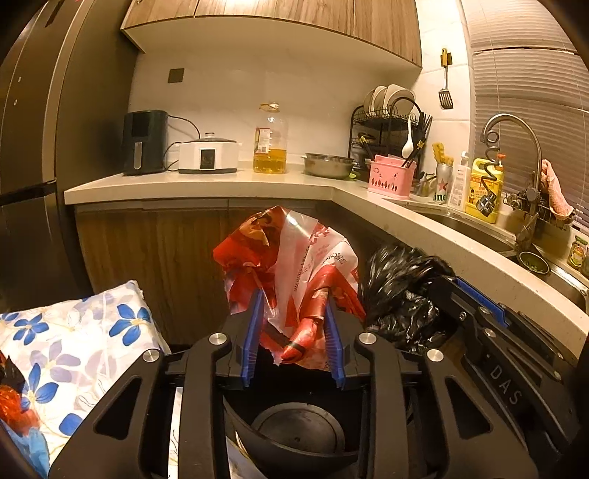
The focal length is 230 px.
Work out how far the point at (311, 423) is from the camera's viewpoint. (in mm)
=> 345 mm.
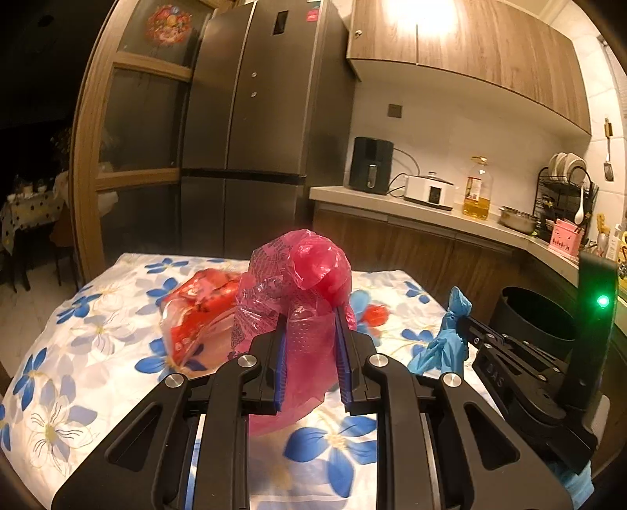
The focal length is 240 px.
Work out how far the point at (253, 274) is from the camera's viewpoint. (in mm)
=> 138 mm.
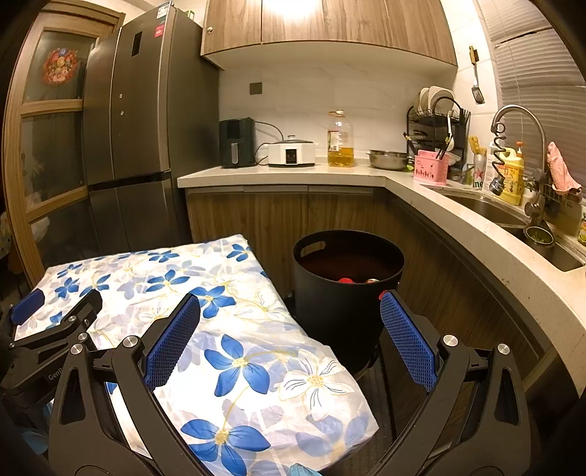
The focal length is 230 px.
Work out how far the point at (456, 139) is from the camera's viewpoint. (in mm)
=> 901 mm.
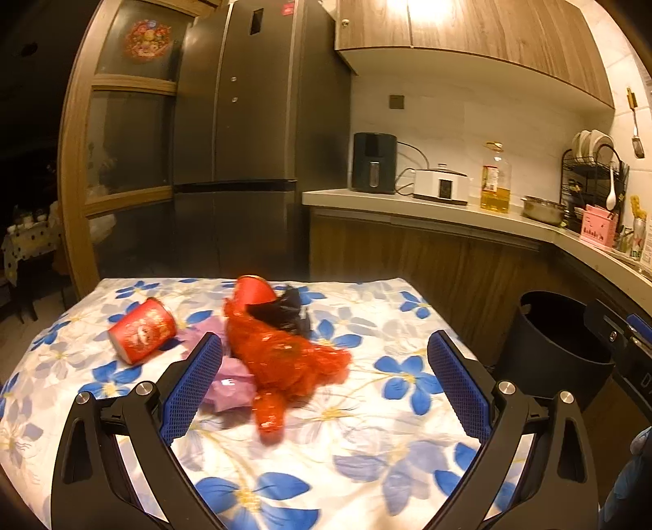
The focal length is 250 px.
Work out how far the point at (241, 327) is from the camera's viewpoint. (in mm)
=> 239 mm.
